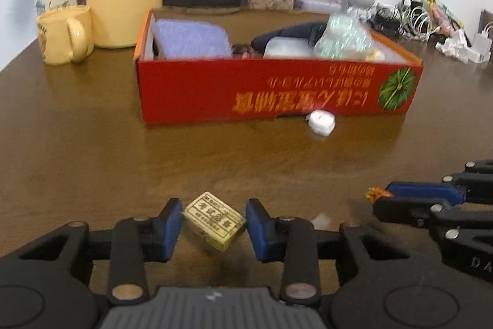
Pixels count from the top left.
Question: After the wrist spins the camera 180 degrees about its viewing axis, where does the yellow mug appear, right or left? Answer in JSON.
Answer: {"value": "right"}

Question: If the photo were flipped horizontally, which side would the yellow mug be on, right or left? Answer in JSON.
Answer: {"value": "right"}

